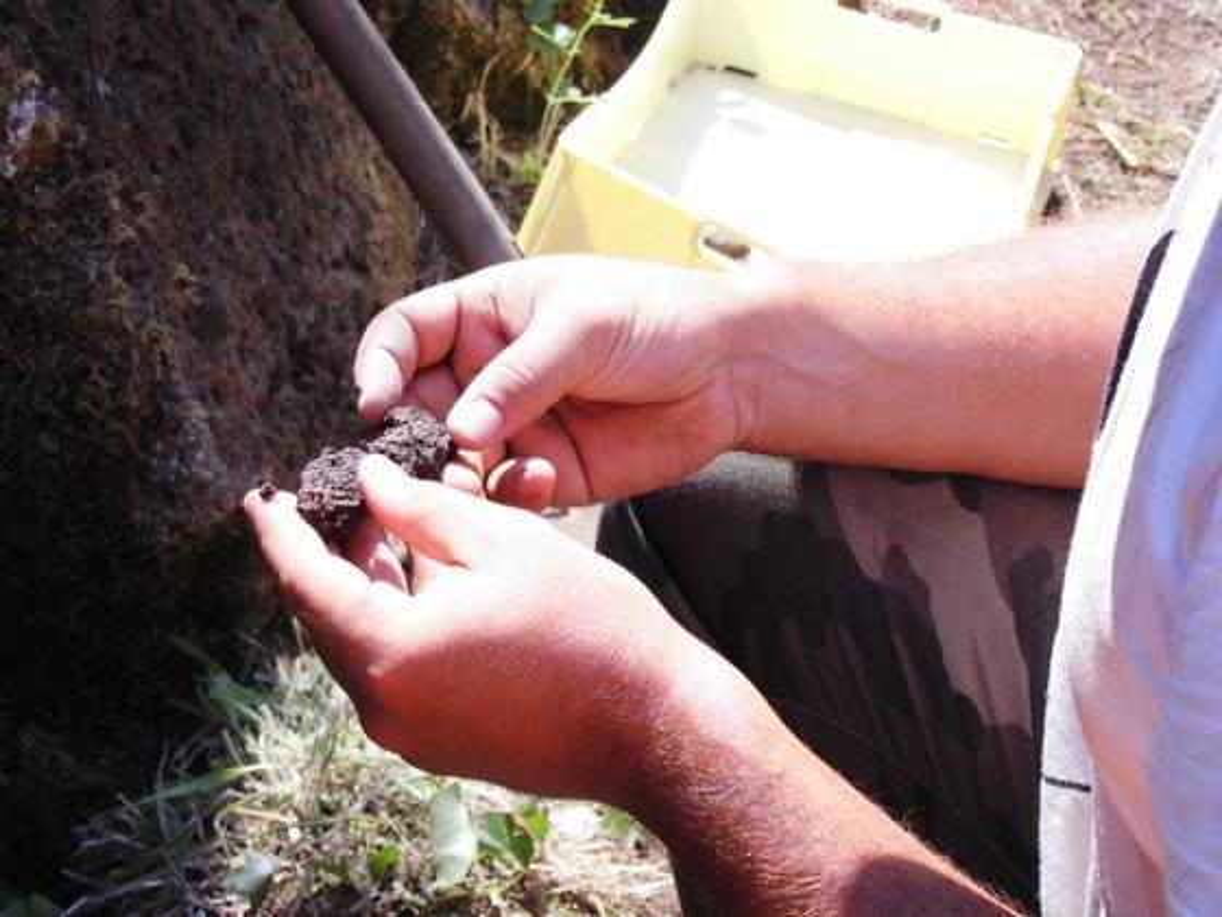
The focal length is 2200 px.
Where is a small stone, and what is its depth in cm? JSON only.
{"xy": [343, 466], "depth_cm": 72.8}
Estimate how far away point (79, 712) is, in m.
0.858
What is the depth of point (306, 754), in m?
0.866
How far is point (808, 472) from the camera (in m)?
0.785
